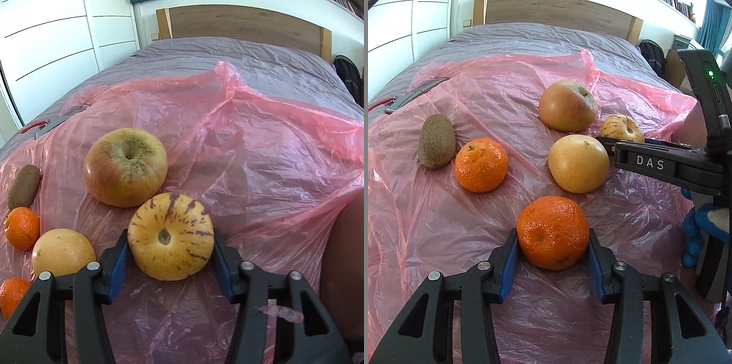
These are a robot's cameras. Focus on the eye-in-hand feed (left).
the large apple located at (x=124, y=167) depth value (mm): 118
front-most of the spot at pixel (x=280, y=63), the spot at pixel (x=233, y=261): spot at pixel (x=233, y=261)
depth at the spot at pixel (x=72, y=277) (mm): 63
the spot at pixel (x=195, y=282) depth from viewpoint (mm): 90
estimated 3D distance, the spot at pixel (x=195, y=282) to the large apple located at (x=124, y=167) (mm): 90
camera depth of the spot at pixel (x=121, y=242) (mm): 93
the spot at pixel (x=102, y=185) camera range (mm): 119
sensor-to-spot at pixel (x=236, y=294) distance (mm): 61
